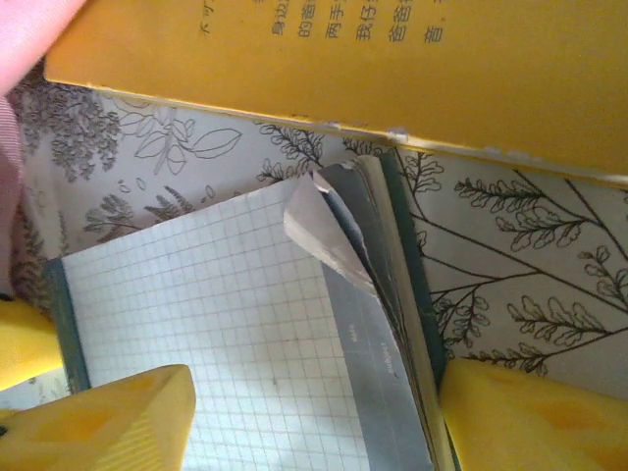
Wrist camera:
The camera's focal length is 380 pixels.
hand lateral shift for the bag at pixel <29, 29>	Left: 8.8 centimeters.
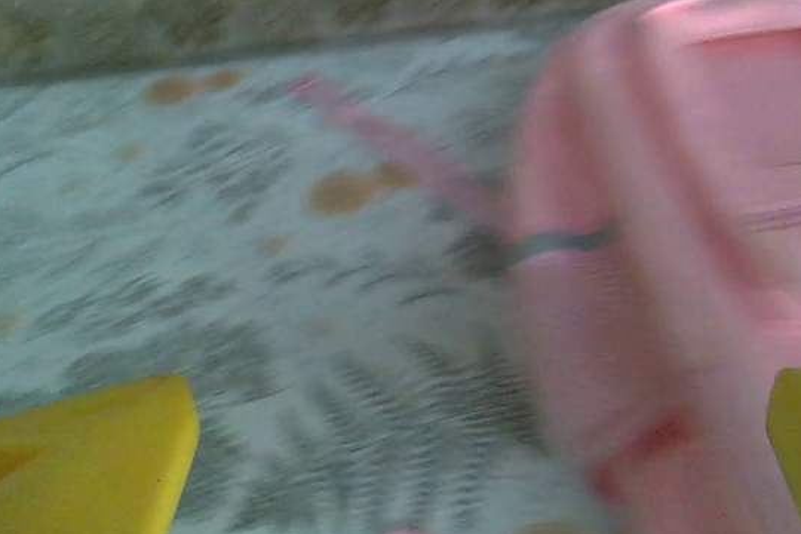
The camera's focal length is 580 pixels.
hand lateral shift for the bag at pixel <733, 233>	Right: 8.3 centimeters.
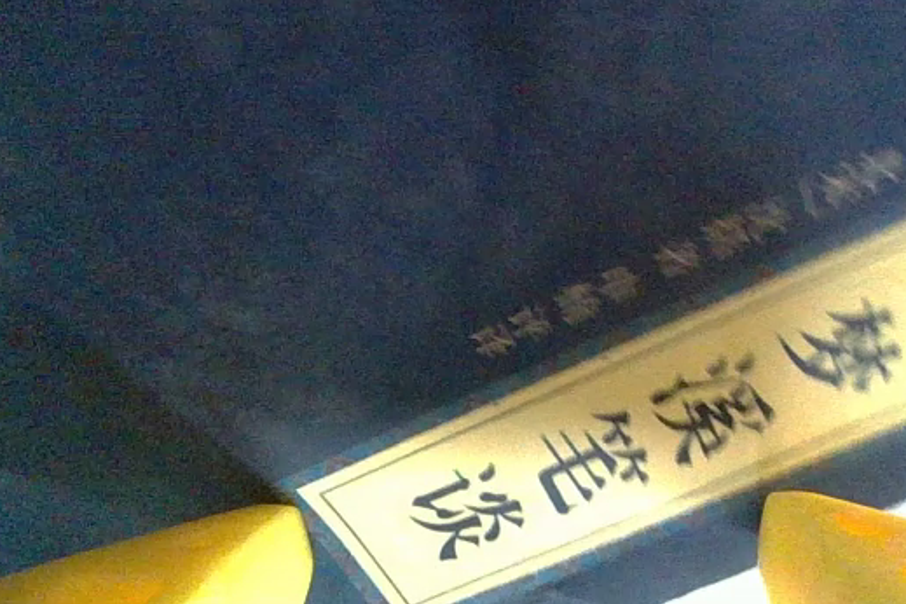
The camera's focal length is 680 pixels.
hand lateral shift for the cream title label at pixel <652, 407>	Right: 1.5 centimeters.
